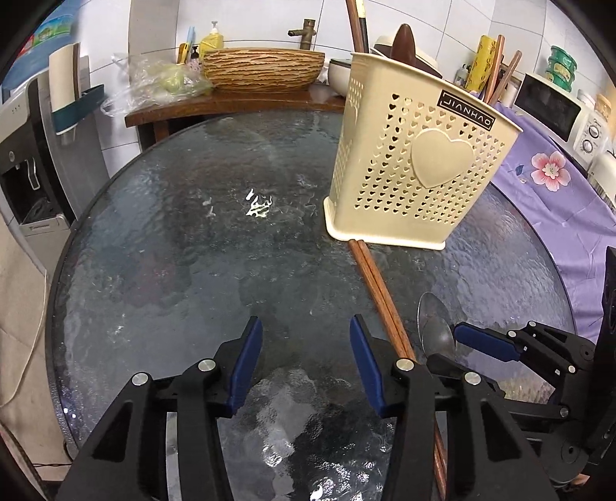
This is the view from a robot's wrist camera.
What distance is pixel (392,151) from the camera at? Roughly is fine.
around 14 centimeters
How much depth separates pixel (464,380) from pixel (372,165)? Roughly is fine.
around 9 centimeters
i need the depth for pixel (380,400)
Roughly is fine.
around 7 centimeters
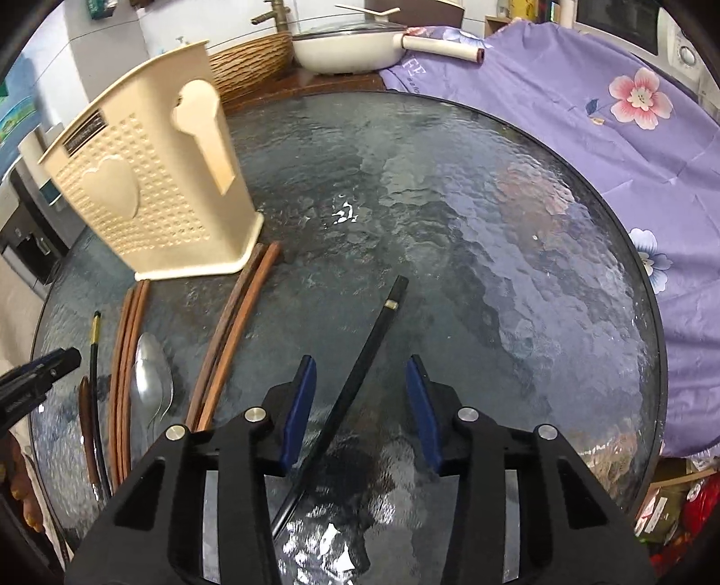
What distance is pixel (318,362) from the camera at? Roughly is fine.
around 15 centimeters
How much depth separates pixel (376,527) from pixel (324,254)? Roughly is fine.
around 10 centimeters
i need the depth for pixel (398,246)
Roughly is fine.
around 19 centimeters
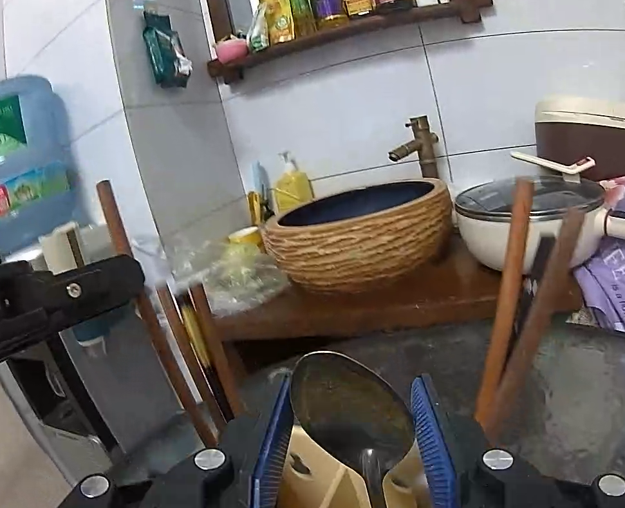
What distance is pixel (217,388) from the camera at? Roughly is fine.
around 20 centimeters
How much depth separates pixel (302,333) from pixel (253,170)? Roughly is fine.
around 43 centimeters
i need the depth for pixel (280,123)
Roughly is fine.
around 108 centimeters
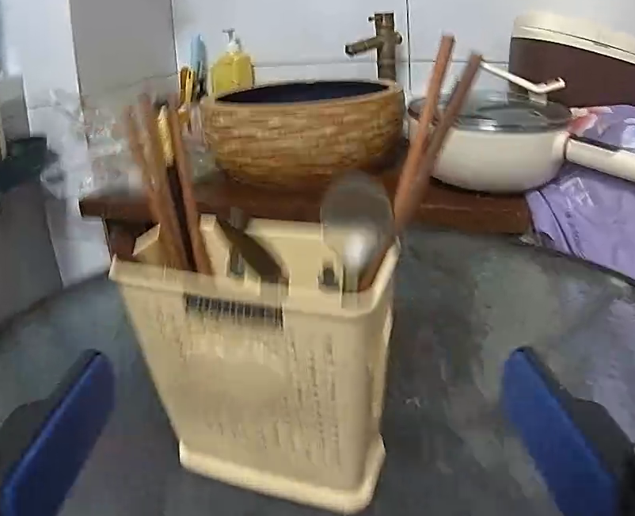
What distance is pixel (458,70) from the camera at? Roughly is fine.
around 104 centimeters
i need the depth for the metal spoon located at (355,223)
Roughly is fine.
around 24 centimeters
